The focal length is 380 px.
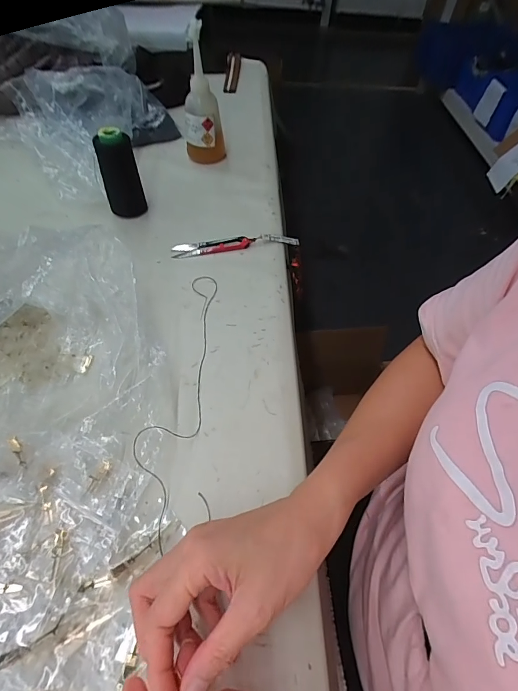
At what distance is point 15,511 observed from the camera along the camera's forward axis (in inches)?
11.90

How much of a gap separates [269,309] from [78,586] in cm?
31.8

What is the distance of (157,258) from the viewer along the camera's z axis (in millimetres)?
514

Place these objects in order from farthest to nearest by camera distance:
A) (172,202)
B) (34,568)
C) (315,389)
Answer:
(315,389) → (172,202) → (34,568)

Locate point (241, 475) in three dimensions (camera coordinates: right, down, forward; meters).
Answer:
(-0.016, 0.116, 0.341)

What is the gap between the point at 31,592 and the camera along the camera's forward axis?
0.269 meters

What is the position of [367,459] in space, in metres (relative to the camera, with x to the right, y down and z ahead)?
(0.084, 0.087, 0.295)

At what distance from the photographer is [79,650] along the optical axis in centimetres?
26.3

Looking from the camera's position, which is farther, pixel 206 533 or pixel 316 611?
pixel 316 611

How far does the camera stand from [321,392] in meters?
1.212

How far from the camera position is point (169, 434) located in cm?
34.3

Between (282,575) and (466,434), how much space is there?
0.137 m

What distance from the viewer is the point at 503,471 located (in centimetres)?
19.7

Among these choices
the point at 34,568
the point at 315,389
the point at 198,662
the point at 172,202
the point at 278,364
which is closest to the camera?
the point at 198,662

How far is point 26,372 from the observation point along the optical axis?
39.9 centimetres

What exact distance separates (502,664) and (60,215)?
2.153 ft

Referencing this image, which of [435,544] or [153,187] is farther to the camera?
[153,187]

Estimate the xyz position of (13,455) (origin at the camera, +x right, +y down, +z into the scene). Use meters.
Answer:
(-0.208, 0.093, 0.325)

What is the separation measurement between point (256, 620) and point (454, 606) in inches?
4.31

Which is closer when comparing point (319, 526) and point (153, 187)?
point (319, 526)

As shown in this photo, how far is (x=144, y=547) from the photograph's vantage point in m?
0.302

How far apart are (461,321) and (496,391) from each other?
0.351 ft

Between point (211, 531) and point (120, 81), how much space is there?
752 mm
